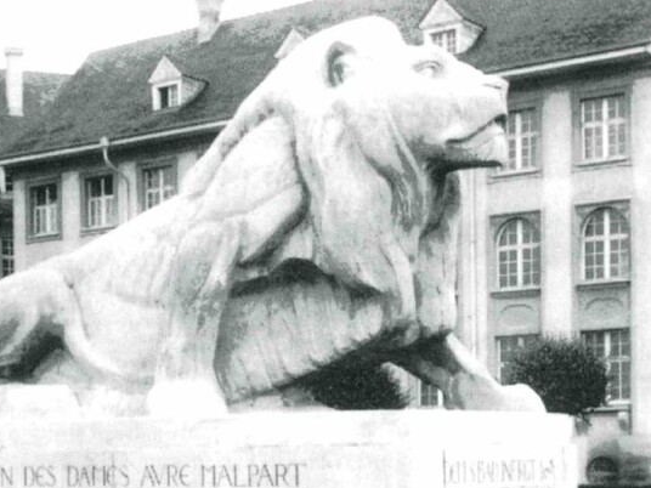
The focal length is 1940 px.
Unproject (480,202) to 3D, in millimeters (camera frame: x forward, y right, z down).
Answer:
(46804, 3719, -1007)

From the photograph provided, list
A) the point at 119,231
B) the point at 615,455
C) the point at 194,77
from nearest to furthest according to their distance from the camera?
the point at 119,231 → the point at 615,455 → the point at 194,77

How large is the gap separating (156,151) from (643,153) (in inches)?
610

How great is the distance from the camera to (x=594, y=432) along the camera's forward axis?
43202 mm

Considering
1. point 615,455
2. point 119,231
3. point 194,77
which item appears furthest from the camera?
point 194,77

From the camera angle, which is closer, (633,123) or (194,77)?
(633,123)

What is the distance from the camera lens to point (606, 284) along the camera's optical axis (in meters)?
44.2

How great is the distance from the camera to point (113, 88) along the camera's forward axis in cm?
5867

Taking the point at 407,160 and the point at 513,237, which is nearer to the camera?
the point at 407,160

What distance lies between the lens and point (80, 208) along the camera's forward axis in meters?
56.1

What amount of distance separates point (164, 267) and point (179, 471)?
1.65 m

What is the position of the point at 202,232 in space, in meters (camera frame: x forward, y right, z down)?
(12.36, -0.78, -0.07)

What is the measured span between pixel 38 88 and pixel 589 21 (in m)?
30.6

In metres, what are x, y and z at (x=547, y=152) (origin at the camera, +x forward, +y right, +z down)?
(45.90, 5.22, -2.16)

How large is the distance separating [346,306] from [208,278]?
0.90m

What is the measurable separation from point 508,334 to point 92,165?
51.2 ft

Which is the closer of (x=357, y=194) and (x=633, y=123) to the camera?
(x=357, y=194)

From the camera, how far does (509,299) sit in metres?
45.8

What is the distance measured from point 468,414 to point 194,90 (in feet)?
143

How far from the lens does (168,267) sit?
42.6 ft

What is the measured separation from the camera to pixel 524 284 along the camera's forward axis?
4582 centimetres

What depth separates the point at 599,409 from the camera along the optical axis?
43.4 meters

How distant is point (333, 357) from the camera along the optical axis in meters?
12.3
